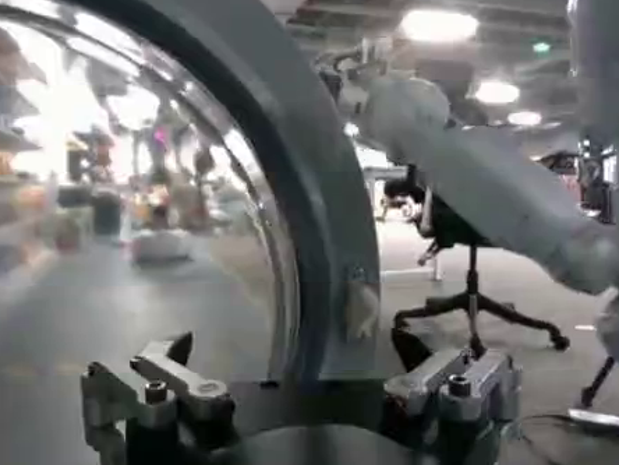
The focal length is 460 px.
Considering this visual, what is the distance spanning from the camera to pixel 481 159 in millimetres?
545

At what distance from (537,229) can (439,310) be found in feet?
5.333

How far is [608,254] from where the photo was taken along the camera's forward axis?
48.7 cm

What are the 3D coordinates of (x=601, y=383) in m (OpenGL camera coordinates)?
(0.844, -0.438, -1.408)

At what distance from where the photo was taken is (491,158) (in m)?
0.544

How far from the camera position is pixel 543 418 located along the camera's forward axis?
128.5 cm

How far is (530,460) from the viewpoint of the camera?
109.8cm

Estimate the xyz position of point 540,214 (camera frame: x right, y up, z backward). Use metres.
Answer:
(0.249, 0.020, -0.519)

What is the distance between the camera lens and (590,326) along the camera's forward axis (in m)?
1.998

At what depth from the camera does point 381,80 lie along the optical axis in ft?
1.973

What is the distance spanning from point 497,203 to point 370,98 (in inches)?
8.07

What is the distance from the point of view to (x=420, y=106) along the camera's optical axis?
0.583 m

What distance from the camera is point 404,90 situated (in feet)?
1.933

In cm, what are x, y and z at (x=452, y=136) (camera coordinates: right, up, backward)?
(17.0, 11.6, -56.7)

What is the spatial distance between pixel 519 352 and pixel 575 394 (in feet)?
1.018
